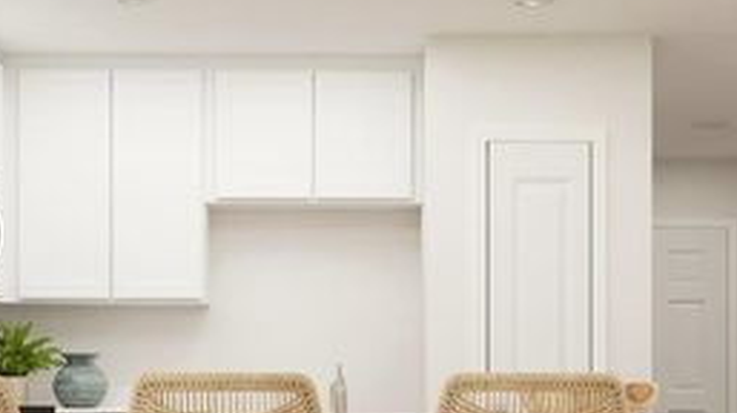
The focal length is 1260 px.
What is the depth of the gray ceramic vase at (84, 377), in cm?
551.6
